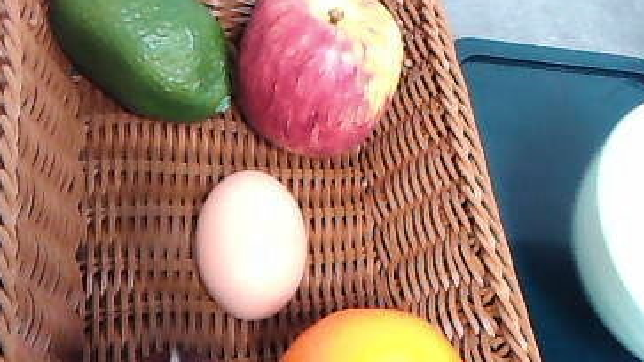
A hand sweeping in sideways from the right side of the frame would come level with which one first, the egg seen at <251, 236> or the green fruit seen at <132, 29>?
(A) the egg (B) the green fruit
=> A
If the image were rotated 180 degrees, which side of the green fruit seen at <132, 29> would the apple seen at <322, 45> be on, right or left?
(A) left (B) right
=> A
